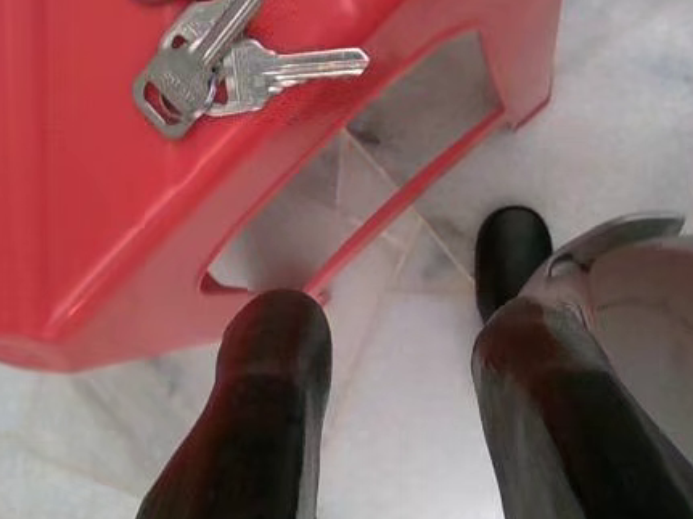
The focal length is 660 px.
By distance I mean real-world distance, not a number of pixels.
Prompt: Give an estimate of the distance between the spot at (502,209) and the spot at (531,375).
Response: Approx. 550 mm.

Prompt: Which has the lower depth value, the spot at (581,492) or the spot at (597,138)?
Response: The spot at (581,492).

Prompt: From this vantage point, how far off is the spot at (531,375)?
Response: Approx. 75 mm.

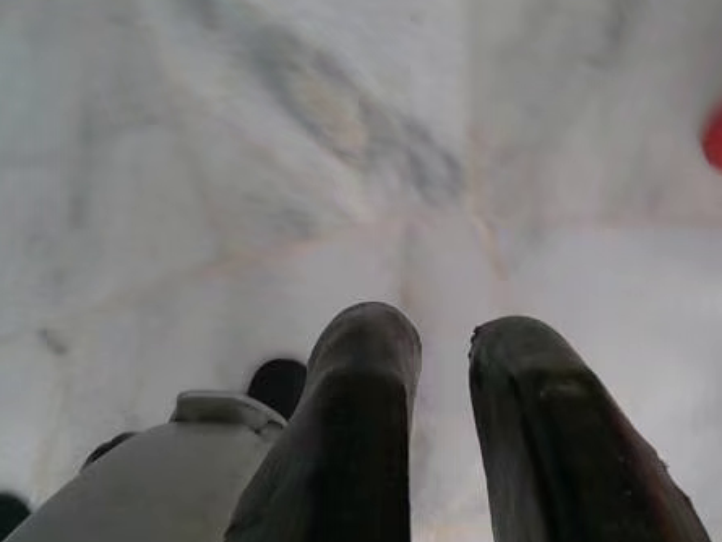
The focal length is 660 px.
Prompt: Give an estimate of the distance between the spot at (412,158) and the spot at (75,129).
Response: Approx. 340 mm.

Prompt: Which has the lower depth value, the spot at (661,476) or the spot at (75,129)?
Response: The spot at (661,476).

Prompt: From this vantage point, how far off is the spot at (412,158)?
Response: Approx. 687 mm.

